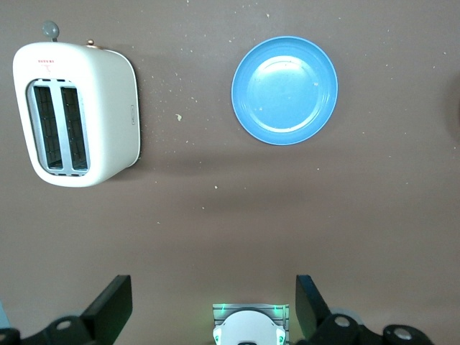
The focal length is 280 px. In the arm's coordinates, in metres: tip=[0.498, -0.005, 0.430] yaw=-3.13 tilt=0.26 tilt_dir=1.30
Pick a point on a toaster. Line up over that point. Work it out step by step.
Toaster: at (77, 90)
Where the gripper would land: (242, 135)
Offset right in the picture ≈ -0.238 m
Offset up in the picture ≈ 0.102 m
Picture right, in the arm's axes = (cos(yaw), sin(yaw)) = (cos(-3.13), sin(-3.13)) = (-1.000, -0.012)
Picture up, in the arm's axes = (-sin(yaw), cos(yaw)) = (0.012, -1.000)
Move = offset right × picture right + offset up × picture up = -0.238 × (-1.000, -0.012) + 0.102 × (0.012, -1.000) = (0.239, -0.099) m
Goal = tip + move = (0.498, -0.005) + (0.239, -0.099) = (0.737, -0.104) m
Distance to move = √(0.239² + (-0.099)²) = 0.259 m
Lined up to begin with (within 0.02 m)? 0.259 ≥ 0.02, so no
